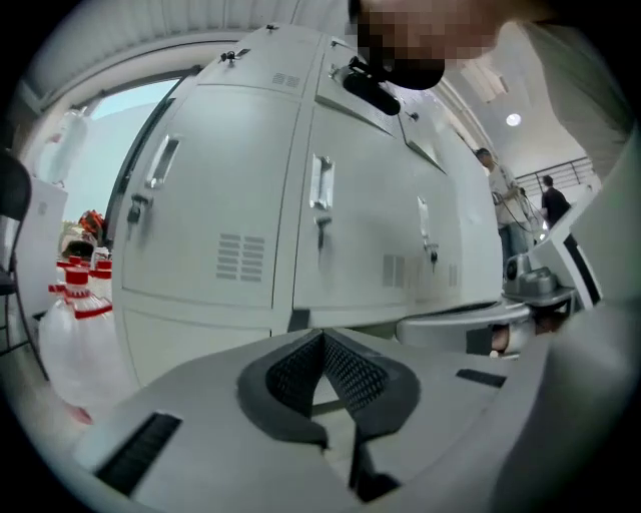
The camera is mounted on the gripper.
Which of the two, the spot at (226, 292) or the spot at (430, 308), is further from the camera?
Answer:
The spot at (430, 308), it's more distant.
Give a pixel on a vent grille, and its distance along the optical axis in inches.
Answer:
(396, 268), 11.7 inches
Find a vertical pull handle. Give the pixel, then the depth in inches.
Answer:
(322, 184), 9.9 inches
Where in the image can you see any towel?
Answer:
No towel in view, so I can't say.
